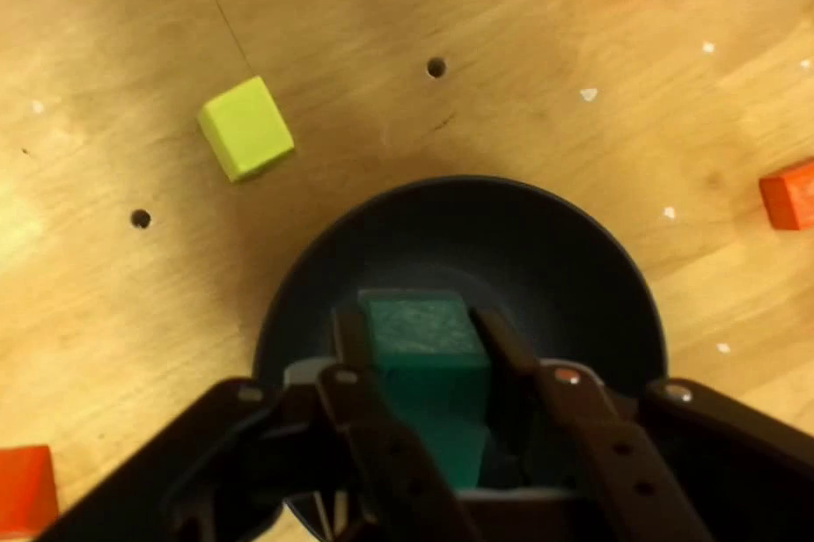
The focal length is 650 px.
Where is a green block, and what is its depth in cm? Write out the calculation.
Location: (247, 133)
Opposite edges: (225, 91), (265, 166)
Size in pixels = sqrt((265 - 225)^2 + (166 - 91)^2) = 85 px
Physical size: about 3.6 cm
Depth = focal length * physical size / size in pixels = 650 * 3.6 / 85 = 27.5 cm
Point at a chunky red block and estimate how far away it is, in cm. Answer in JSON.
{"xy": [1, 507], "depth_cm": 29.1}
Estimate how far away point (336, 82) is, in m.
0.306
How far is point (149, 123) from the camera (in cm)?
30.4
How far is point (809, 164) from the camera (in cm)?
30.7
